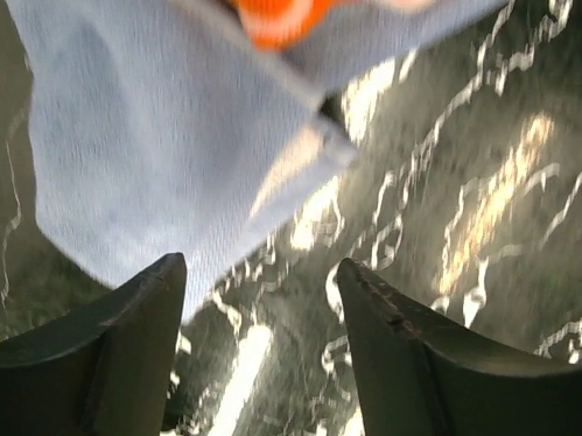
<question>Distance of the spot at pixel (259, 183) from the lens? [cm]</question>
<answer>The camera is 18.3 centimetres from the spot at pixel (259, 183).</answer>
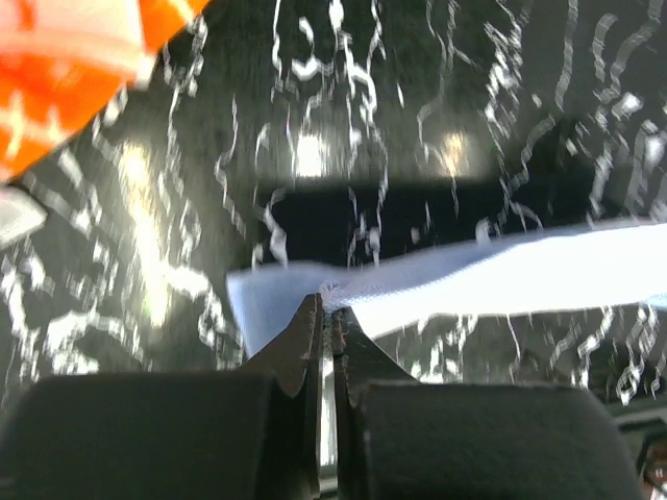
<question>Distance of the spot at pixel (267, 251) from the lens? [cm]</question>
<answer>The camera is 27.0 centimetres from the spot at pixel (267, 251).</answer>
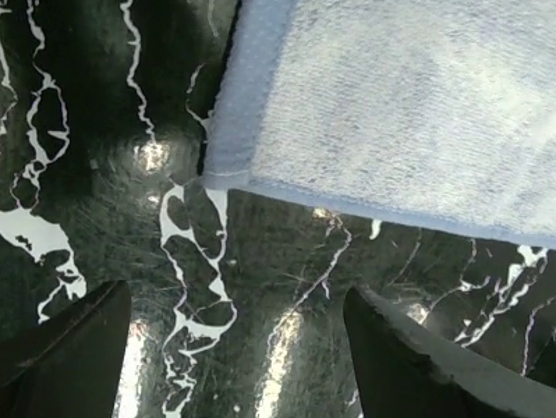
<question>Distance of the spot at pixel (480, 165) from the lens? [cm]</question>
<answer>The camera is 22.0 centimetres from the spot at pixel (480, 165).</answer>
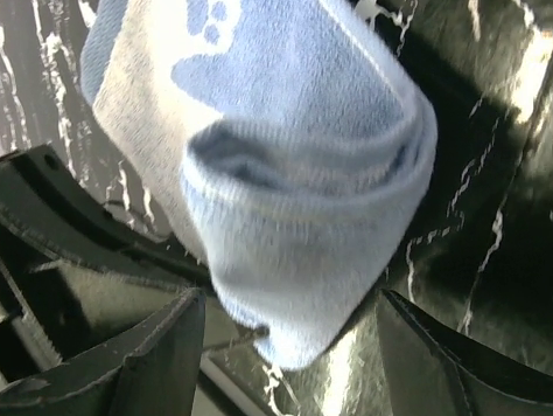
<question>Distance of the spot at pixel (264, 393) from the lens? [cm]</question>
<answer>The camera is 24.4 centimetres from the spot at pixel (264, 393).</answer>
